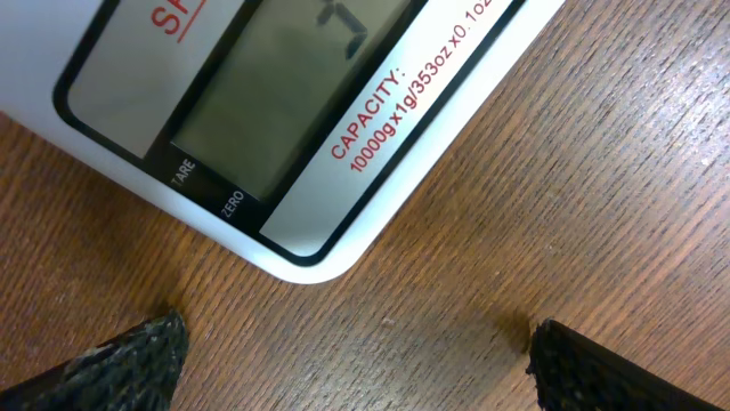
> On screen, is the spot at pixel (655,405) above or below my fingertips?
below
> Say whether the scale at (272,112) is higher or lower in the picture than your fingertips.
higher
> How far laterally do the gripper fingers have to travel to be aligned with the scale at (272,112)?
1.6 centimetres left
